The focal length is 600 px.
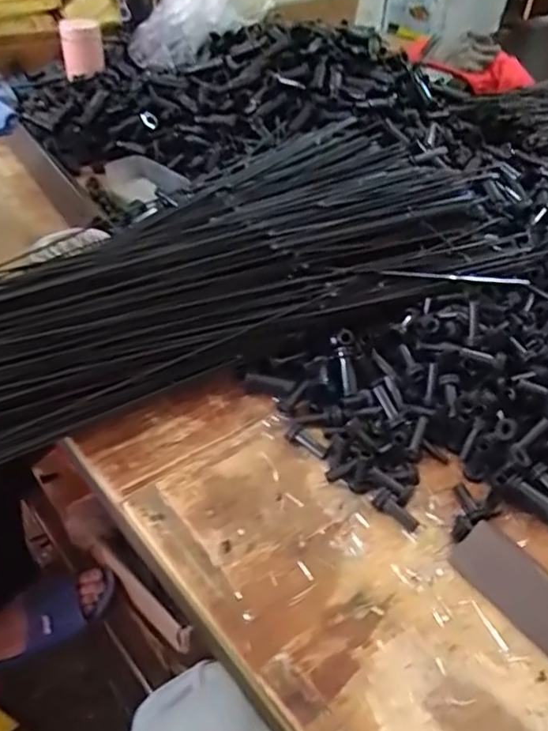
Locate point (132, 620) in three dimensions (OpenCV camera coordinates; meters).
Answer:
(-0.230, 0.415, 0.989)

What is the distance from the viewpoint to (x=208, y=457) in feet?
1.651

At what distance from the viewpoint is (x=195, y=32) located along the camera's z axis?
109.5cm

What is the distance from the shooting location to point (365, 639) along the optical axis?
39.6cm

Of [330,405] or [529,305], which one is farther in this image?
[529,305]

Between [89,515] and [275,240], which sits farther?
[89,515]

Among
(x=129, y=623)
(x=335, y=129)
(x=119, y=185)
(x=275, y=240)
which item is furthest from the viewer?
(x=129, y=623)

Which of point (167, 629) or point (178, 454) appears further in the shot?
point (167, 629)

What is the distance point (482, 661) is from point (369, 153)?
52.8cm

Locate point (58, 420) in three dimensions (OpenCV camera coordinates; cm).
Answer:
(-17.1, 4.4, 48.6)

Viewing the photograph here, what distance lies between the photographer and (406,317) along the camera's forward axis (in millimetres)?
571

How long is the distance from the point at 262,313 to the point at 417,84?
54.8 centimetres

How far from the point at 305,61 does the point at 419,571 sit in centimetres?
70.9

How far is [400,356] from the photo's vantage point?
1.765ft

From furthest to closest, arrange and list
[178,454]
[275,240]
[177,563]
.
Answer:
[275,240], [178,454], [177,563]

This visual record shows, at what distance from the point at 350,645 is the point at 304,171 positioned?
47.7cm

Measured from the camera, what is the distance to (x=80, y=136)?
0.887 m

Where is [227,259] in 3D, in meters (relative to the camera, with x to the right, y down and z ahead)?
(-0.042, -0.096, 0.550)

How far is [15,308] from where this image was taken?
498 mm

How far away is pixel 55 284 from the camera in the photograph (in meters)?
0.515

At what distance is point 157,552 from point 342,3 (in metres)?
1.392

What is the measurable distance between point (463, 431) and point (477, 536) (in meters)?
0.097

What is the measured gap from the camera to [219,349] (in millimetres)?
523
